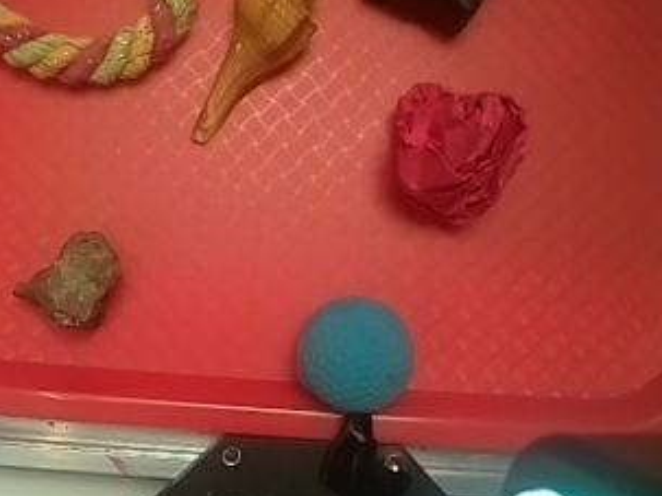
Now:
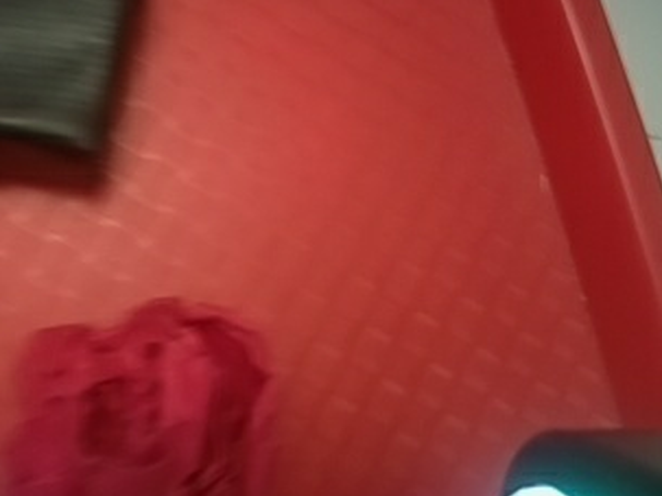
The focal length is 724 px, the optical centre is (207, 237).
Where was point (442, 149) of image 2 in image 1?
[637, 78]
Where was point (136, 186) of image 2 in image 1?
[472, 43]
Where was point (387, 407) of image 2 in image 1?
[563, 197]
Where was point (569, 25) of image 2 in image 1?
out of view
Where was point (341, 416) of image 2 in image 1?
[538, 191]
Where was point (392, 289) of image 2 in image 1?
[585, 139]
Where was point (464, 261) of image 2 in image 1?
[629, 139]
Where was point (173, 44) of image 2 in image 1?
out of view
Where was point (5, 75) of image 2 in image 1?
out of view
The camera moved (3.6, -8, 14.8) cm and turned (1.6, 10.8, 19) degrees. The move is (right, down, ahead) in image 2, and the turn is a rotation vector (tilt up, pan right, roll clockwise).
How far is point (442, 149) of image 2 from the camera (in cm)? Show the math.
In image 1: (637, 78)
Lens distortion: too large to triangulate
Depth by eye ≈ 16.2 cm
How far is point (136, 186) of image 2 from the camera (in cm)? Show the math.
In image 1: (472, 43)
Lens distortion: small
Without the rotation = (472, 43) rotated by (-1.6, -10.8, -19) degrees = (257, 21)
Parallax in y = 21 - 186 = -165 px
Pixels from centre = 21 - 237 = -216 px
Depth = (focal length * move down - pixels from centre * move ahead) / parallax = (724 * (-8) - (-216) * 14.8) / (-165) = (-5792 - (-3196.8)) / (-165) = -2595.2 / (-165) = 15.7 cm
